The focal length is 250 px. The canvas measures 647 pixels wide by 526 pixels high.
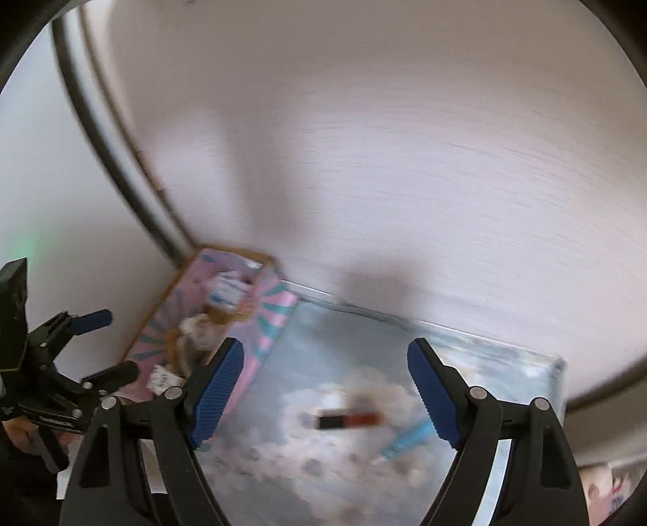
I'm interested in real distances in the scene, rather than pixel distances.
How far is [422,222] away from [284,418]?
0.293 m

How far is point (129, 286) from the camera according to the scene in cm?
35.3

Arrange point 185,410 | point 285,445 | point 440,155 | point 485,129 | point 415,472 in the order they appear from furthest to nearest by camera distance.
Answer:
1. point 285,445
2. point 415,472
3. point 440,155
4. point 485,129
5. point 185,410

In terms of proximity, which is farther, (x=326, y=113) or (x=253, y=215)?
(x=253, y=215)

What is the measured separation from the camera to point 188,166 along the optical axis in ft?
0.925

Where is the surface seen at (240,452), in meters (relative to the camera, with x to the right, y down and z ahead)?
(-0.117, 0.250, 0.264)

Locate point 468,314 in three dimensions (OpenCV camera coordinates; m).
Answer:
(0.182, 0.055, 0.277)

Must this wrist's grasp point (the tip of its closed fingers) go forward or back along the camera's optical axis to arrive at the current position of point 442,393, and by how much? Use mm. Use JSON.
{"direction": "back", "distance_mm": 57}

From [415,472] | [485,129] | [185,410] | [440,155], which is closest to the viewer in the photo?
[185,410]

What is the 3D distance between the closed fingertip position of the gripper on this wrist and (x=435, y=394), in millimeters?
66

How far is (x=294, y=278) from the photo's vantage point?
0.383 meters

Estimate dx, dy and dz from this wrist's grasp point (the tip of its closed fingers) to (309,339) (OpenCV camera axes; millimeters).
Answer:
(-25, 65, 233)

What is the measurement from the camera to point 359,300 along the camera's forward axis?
352 mm

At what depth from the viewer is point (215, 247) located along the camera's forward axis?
41.4 centimetres

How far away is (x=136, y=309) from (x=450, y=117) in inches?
21.20

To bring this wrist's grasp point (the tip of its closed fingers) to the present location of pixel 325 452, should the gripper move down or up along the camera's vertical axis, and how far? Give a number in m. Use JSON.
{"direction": "down", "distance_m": 0.185}

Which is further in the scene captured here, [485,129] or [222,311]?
[222,311]

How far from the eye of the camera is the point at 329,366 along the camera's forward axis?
1.079 feet

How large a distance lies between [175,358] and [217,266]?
0.634 ft

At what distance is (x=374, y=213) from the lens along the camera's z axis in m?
0.234

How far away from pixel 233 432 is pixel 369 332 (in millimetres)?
252

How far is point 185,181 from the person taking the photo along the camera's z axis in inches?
12.08

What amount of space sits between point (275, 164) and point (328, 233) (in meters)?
0.098

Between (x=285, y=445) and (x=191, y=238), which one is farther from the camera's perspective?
(x=191, y=238)

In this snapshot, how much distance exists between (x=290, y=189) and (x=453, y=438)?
0.255m

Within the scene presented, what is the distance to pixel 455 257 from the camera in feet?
0.750

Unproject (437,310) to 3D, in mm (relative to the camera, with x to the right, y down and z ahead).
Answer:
(145, 51, 299)
